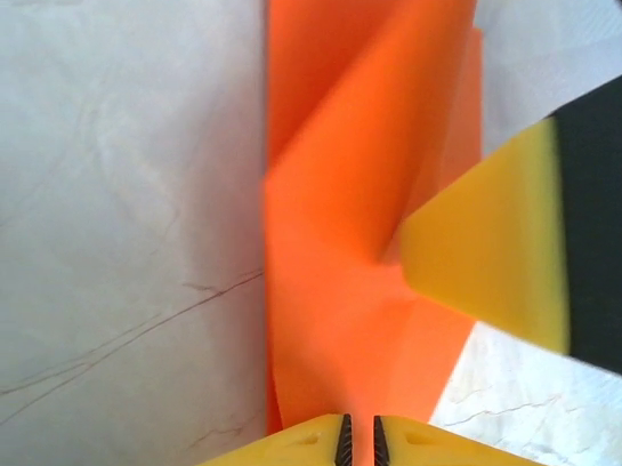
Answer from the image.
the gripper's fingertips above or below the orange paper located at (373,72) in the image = below
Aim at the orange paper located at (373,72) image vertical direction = up
